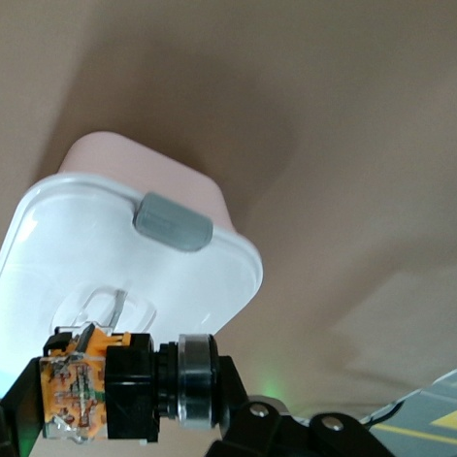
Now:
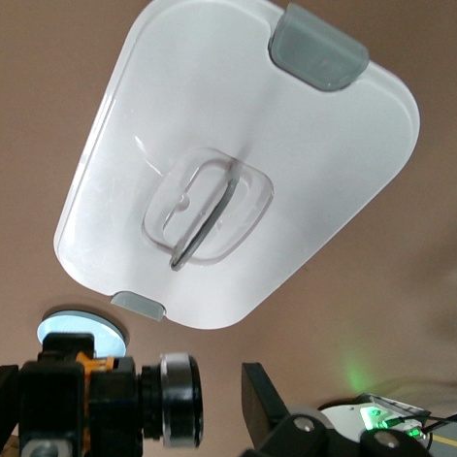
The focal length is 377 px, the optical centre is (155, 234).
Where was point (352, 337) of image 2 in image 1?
[261, 374]
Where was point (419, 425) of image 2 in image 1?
hidden
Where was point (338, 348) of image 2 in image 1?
[250, 383]
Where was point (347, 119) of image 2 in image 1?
[205, 267]
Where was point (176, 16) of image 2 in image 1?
[54, 201]
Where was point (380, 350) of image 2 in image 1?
[286, 383]
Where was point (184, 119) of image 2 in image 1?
[73, 264]
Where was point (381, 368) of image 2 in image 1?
[288, 396]
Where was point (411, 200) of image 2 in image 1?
[294, 274]
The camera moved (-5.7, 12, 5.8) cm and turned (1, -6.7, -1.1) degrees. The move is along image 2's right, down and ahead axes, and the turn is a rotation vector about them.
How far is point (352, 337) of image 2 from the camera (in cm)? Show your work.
Match in image 1: (261, 374)
Lens distortion: small
Without the rotation = (261, 374) rotated by (-1, 6.7, 1.1) degrees = (308, 390)
Disparity in y = 390 - 337 = 53 px
Pixels from centre = 390 - 234 = 156 px
Depth = (focal length · move down - pixels from centre · move ahead) / disparity = (377 · 12 - 156 · 5.8) / 53 = (4524 - 904.8) / 53 = 3619.2 / 53 = 68.3 cm
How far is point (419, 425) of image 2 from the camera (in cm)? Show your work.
Match in image 1: hidden, so can't triangulate
Depth by eye ≈ 77.2 cm
